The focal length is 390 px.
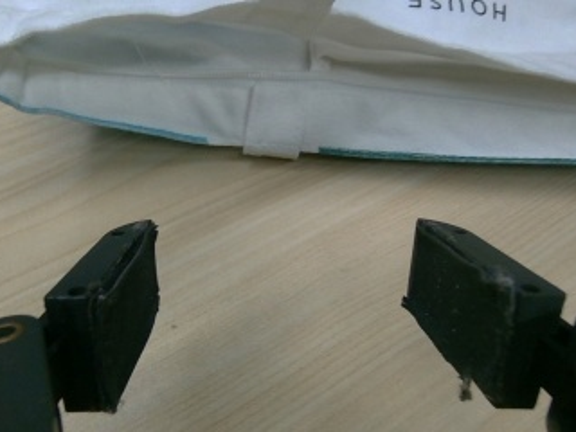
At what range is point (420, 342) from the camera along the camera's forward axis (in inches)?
5.54

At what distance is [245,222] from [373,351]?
0.068m

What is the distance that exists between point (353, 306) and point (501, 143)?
108 millimetres

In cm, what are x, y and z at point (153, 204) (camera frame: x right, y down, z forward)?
(-5.6, -0.5, 15.9)

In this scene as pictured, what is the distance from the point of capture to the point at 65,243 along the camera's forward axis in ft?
0.482

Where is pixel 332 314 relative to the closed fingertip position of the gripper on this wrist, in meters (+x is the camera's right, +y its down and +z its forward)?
(0.016, 0.028, 0.029)

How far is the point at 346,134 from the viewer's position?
0.179 m

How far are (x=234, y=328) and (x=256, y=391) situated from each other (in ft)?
0.072

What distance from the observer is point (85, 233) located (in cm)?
15.0

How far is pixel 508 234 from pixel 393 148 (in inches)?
2.32

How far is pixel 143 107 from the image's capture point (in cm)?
16.7

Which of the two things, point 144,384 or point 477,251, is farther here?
point 144,384

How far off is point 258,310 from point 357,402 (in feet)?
0.145

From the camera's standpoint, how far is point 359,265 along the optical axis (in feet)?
0.506

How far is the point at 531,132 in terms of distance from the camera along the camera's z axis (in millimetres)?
190

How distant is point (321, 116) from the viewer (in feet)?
0.580

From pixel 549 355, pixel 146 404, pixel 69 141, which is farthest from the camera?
pixel 69 141

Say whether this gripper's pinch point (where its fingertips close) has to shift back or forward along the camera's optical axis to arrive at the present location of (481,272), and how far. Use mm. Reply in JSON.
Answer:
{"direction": "back", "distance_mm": 37}

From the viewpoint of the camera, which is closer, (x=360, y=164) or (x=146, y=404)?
(x=146, y=404)

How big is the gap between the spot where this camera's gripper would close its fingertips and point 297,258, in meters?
0.040

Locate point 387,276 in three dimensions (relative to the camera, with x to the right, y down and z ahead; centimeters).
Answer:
(3.8, 2.3, 15.3)

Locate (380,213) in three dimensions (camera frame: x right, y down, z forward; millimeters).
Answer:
(38, -1, 167)

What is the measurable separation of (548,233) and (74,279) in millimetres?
178

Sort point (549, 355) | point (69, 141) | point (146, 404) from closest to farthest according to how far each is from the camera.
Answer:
point (549, 355) < point (146, 404) < point (69, 141)

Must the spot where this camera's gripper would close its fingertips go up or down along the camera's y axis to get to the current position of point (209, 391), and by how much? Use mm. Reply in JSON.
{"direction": "down", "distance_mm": 50}

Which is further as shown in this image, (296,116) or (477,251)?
(296,116)

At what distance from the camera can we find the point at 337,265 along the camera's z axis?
0.153 m
